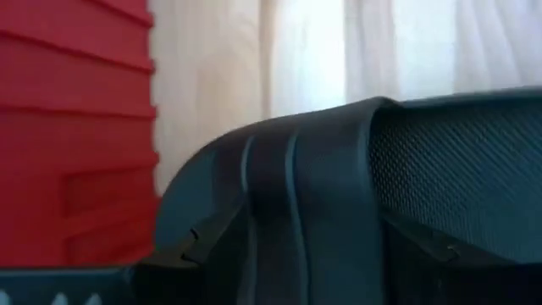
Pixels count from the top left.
In camera coordinates, pixel (63, 23) has a depth of 5.2 inches.
In camera coordinates, pixel (37, 19) has a depth of 4.8 inches.
In camera coordinates, pixel (476, 250) has a depth of 2.4 inches.
In camera coordinates, pixel (308, 203) has a depth of 4.0 inches.
In camera coordinates, pixel (2, 121) has a depth of 4.4 inches.
In camera coordinates, pixel (98, 263) has a depth of 5.8 inches.
Relative to the camera, pixel (434, 86) sits at a depth of 4.7 inches.
The real-world distance between pixel (63, 23) and pixel (98, 263) is approximately 4.9 inches.
